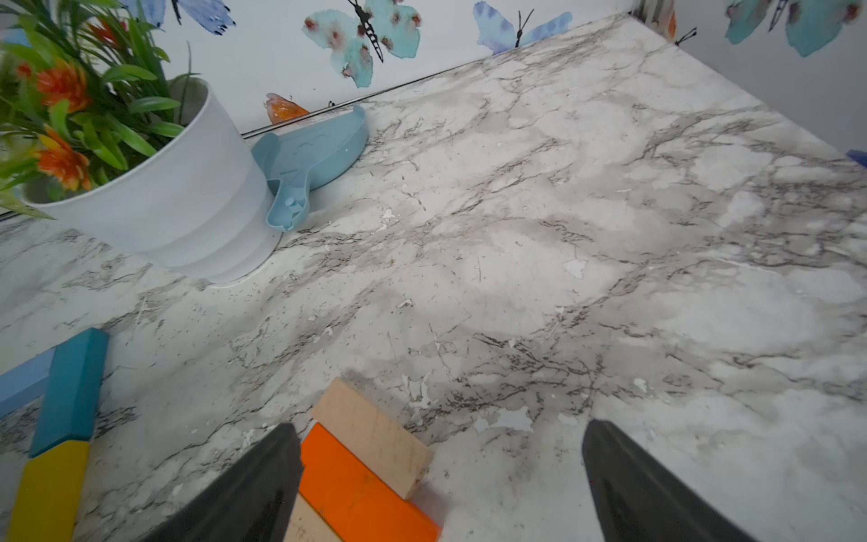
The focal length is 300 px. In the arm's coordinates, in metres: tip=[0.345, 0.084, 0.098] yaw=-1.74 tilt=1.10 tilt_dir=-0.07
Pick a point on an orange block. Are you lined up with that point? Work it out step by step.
Orange block: pixel (357, 484)
Going straight down, the gripper lands at: (468, 470)
Error right in the picture ≈ -0.059 m
Error up in the picture ≈ -0.006 m
Picture right, in the arm's axes = (cos(yaw), sin(yaw)) = (cos(-1.74), sin(-1.74)) = (-0.168, -0.986)
Picture up, in the arm's axes = (-sin(yaw), cos(yaw)) = (0.986, -0.168)
Move = error right × picture right + error up × picture up = -0.059 × (-0.168, -0.986) + (-0.006) × (0.986, -0.168) = (0.004, 0.059) m
Goal = tip + move = (0.345, 0.084) + (0.004, 0.059) = (0.349, 0.143) m
Length of the move = √(0.004² + 0.059²) = 0.059 m
Lined up (within 0.02 m)? 0.059 ≥ 0.02, so no
